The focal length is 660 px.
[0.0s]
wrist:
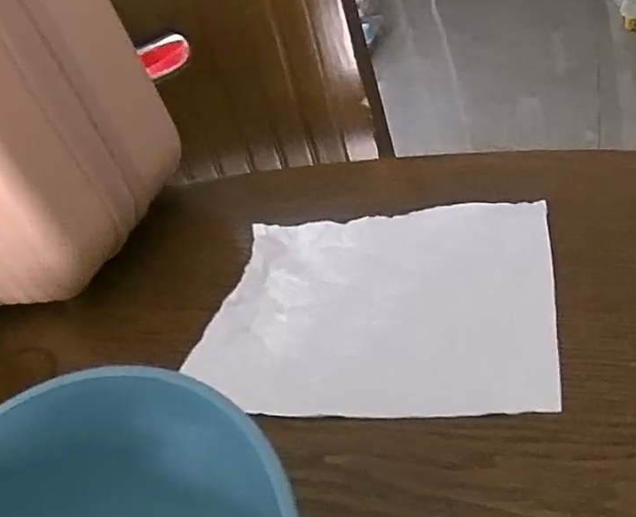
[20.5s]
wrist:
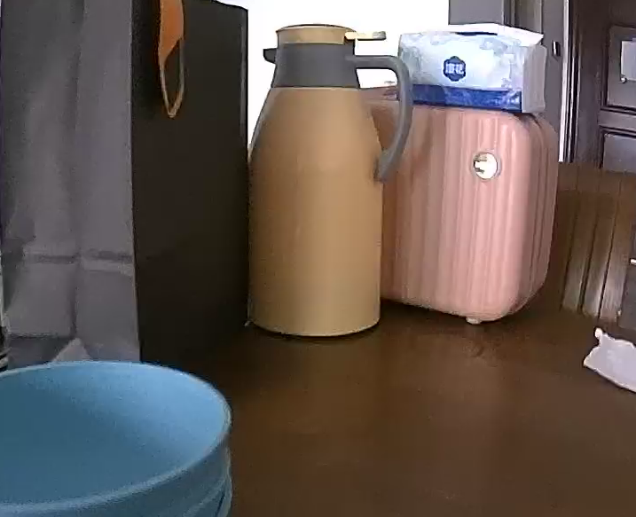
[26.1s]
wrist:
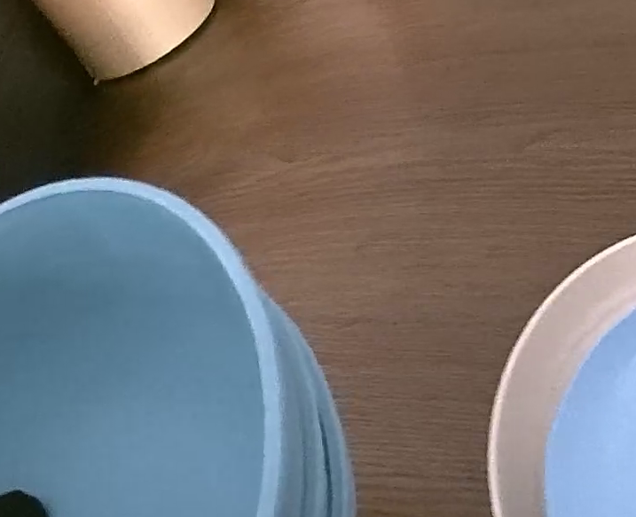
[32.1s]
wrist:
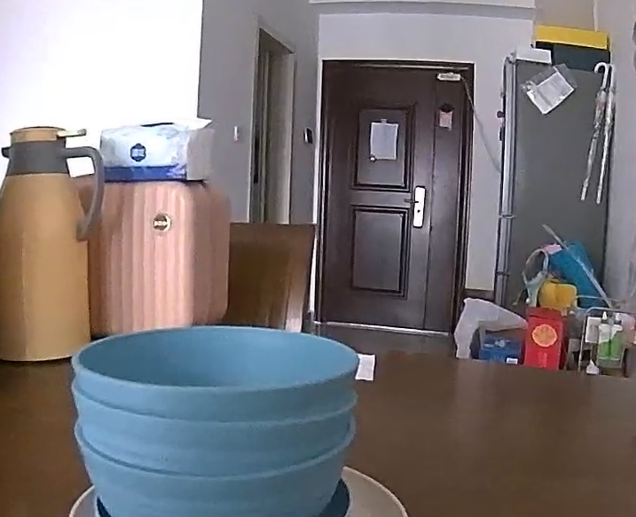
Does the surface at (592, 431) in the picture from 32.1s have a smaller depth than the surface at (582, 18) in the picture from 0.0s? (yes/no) yes
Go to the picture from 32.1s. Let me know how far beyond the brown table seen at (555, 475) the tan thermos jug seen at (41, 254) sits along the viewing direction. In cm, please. 30.7 cm
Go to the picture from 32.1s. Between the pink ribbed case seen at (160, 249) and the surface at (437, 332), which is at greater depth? the surface at (437, 332)
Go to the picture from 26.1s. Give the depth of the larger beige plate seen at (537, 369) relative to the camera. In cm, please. 24.4 cm
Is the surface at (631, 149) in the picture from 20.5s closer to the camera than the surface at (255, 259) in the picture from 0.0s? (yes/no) no
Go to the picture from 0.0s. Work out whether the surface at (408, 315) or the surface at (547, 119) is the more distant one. the surface at (547, 119)
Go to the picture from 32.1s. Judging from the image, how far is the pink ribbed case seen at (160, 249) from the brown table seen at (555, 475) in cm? 60.8 cm
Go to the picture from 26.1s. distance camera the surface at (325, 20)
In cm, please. 52.0 cm
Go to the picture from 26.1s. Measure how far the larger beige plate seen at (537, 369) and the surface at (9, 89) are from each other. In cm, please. 42.6 cm
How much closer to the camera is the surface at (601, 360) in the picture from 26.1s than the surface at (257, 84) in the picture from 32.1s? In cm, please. 401.4 cm
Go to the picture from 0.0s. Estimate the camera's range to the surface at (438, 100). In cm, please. 227.6 cm
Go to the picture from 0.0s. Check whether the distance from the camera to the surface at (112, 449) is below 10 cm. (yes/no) no
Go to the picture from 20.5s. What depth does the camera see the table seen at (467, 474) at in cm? 42.3 cm
